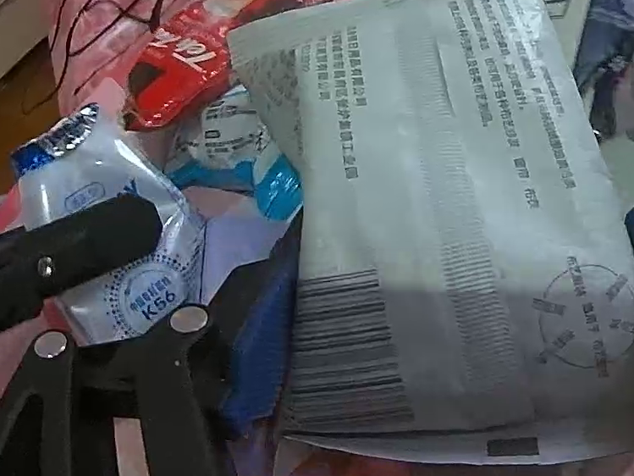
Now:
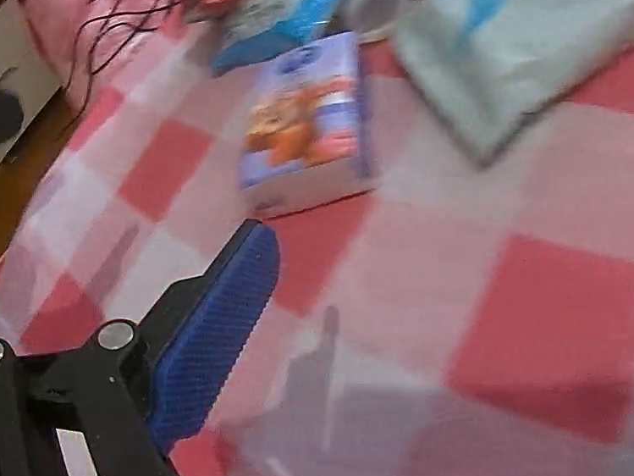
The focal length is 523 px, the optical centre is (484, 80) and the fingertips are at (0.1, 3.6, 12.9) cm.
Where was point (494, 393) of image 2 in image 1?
out of view
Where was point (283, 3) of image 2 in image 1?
[249, 144]
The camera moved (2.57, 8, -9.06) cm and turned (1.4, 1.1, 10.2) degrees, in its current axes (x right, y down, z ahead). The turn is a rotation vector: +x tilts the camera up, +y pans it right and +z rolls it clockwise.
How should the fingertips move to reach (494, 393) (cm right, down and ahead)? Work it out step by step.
Match in image 1: out of view, so can't triangulate
Depth ≈ 13.5 cm
Right of the camera ≈ 0.3 cm
Down from the camera ≈ 9.3 cm
Offset = (right, down, depth) − fingertips = (0.3, 9.3, 13.5) − (0.1, 3.6, 12.9) = (0.2, 5.7, 0.6) cm
Between the fingers? no
